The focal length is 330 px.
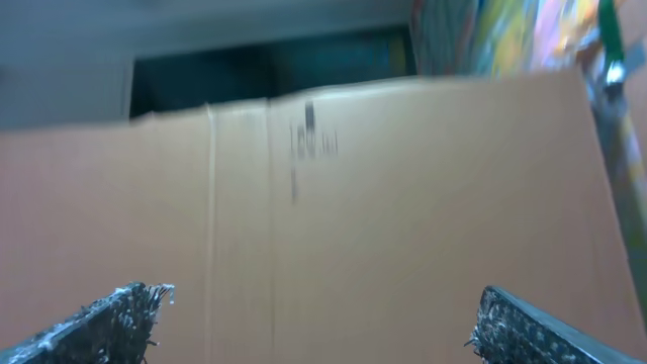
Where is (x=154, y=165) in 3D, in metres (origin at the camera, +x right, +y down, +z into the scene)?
(-0.396, -0.036, 0.778)

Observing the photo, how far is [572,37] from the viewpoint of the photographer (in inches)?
32.14

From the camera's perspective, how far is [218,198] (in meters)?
0.731

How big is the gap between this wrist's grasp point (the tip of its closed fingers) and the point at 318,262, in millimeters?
587

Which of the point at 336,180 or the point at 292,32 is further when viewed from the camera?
the point at 292,32

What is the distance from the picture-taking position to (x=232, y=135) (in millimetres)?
765

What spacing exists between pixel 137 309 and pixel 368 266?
0.597 m

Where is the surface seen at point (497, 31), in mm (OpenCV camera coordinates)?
(683, -572, 1252)

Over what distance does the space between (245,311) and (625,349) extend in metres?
0.683

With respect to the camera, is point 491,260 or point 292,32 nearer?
point 491,260

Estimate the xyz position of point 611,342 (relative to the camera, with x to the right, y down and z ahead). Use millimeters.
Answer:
(503, 280, 564)

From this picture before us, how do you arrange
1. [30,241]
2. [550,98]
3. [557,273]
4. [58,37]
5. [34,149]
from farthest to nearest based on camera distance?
[58,37] → [34,149] → [30,241] → [550,98] → [557,273]

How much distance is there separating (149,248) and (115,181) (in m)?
0.194

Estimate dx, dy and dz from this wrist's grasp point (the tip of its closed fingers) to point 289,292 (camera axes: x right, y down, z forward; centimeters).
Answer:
(-6.2, 19.2, 56.6)

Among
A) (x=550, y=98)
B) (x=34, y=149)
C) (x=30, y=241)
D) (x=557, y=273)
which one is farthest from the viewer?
(x=34, y=149)

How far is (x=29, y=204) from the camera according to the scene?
2.639 ft

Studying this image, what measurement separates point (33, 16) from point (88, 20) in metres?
0.495

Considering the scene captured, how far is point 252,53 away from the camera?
3000 mm

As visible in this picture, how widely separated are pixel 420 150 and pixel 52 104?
11.538 feet

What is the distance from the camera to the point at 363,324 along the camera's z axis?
0.627 meters

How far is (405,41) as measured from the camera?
2.854m

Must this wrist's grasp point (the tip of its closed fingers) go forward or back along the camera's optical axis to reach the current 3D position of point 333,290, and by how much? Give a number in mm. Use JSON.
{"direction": "forward", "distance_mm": 555}

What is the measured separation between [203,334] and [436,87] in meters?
0.717

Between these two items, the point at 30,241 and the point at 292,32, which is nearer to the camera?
the point at 30,241

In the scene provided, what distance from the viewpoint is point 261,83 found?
292.8cm

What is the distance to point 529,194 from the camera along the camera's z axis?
641 millimetres

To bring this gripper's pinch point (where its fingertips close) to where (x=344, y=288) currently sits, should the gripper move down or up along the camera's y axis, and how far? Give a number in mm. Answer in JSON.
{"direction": "down", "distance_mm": 179}
